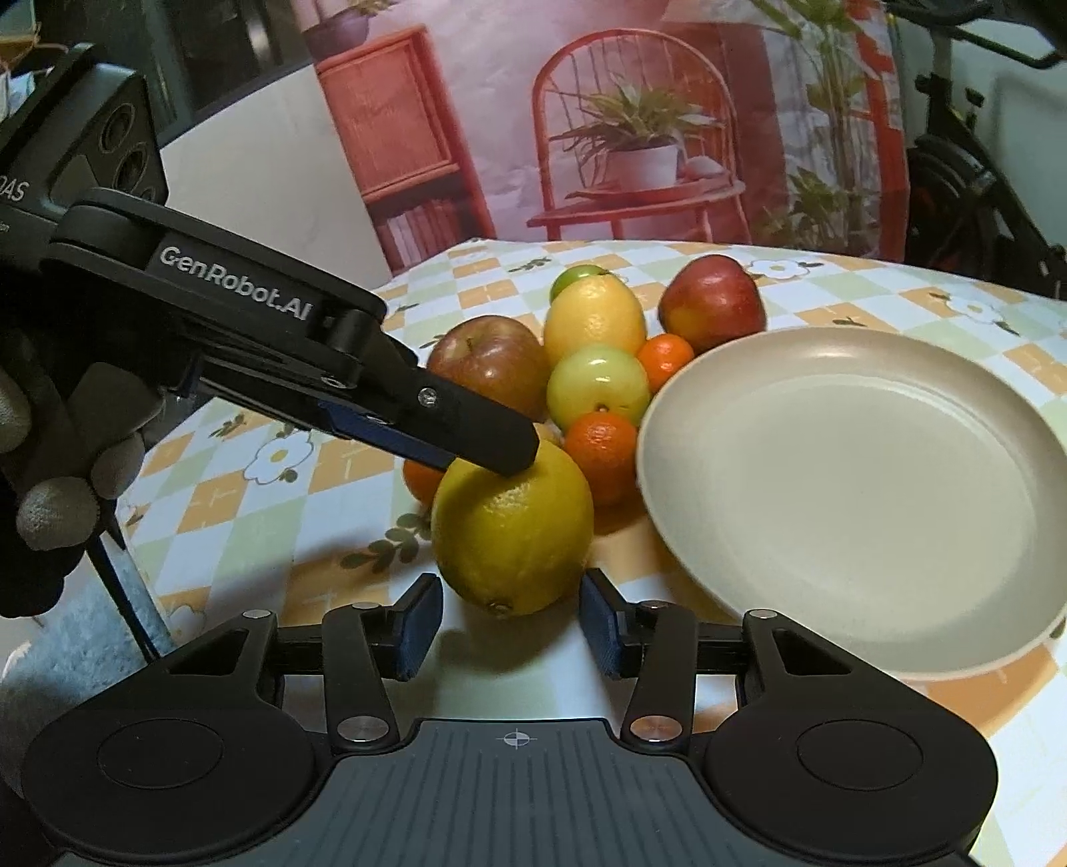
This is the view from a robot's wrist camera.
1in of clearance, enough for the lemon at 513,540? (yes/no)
no
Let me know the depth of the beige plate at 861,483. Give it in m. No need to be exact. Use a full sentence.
Relative to the camera, the beige plate at 861,483 sits at a depth of 0.17m.
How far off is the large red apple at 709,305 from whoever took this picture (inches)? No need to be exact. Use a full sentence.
From where the picture was taken, the large red apple at 709,305 is about 9in away.
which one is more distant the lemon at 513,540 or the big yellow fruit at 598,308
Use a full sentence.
As for the lemon at 513,540 and the big yellow fruit at 598,308, the farther away is the big yellow fruit.
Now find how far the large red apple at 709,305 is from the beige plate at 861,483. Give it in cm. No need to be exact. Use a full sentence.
The Euclidean distance from the beige plate at 861,483 to the large red apple at 709,305 measures 11cm.
